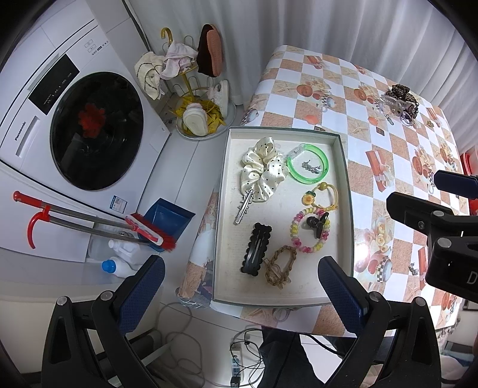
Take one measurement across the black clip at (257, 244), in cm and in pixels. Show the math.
True size ≈ 7.8 cm
Edges: (248, 273), (264, 225)
Size in the image = sqrt((264 - 248)^2 + (273 - 225)^2) = 51 px
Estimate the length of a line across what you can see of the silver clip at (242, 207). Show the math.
True size ≈ 6.1 cm
Edges: (236, 224), (250, 188)
Size in the image = sqrt((250 - 236)^2 + (224 - 188)^2) = 39 px
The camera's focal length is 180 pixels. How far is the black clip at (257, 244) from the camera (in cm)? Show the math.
Depth = focal length * true size / size in the image = 180 * 7.8 / 51 = 27.5 cm
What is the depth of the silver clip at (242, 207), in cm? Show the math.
Depth = focal length * true size / size in the image = 180 * 6.1 / 39 = 28.2 cm
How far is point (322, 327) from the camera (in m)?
0.234
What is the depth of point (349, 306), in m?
0.066
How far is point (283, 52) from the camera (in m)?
0.438
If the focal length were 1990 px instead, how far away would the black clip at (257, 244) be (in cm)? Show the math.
Depth = focal length * true size / size in the image = 1990 * 7.8 / 51 = 304.4 cm
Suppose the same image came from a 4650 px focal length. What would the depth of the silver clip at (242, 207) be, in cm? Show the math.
Depth = focal length * true size / size in the image = 4650 * 6.1 / 39 = 727.3 cm
